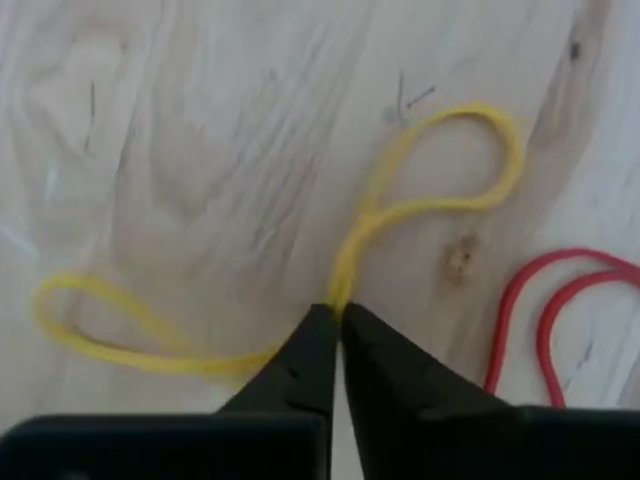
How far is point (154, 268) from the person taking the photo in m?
0.120

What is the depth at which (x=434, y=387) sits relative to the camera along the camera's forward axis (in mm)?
65

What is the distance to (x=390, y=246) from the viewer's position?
12.1 cm

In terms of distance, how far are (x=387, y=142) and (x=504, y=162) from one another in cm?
3.2

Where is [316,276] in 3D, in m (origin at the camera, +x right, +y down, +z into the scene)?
(-0.001, 0.010, 0.122)

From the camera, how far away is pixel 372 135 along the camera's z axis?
11.5 cm

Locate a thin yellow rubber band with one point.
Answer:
(346,264)

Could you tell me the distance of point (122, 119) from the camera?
113 mm

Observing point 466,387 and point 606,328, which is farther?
point 606,328

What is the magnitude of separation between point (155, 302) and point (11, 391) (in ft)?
0.183

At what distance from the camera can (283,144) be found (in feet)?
0.378

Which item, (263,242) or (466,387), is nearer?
(466,387)

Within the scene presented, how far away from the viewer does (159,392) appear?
0.127 m

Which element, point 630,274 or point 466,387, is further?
point 630,274

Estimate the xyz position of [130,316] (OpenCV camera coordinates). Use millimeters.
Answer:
(-56, 22, 122)

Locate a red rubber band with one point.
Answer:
[548, 331]

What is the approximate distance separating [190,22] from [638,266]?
0.136m

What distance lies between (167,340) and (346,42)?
9.6 cm

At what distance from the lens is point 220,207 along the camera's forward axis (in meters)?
0.118
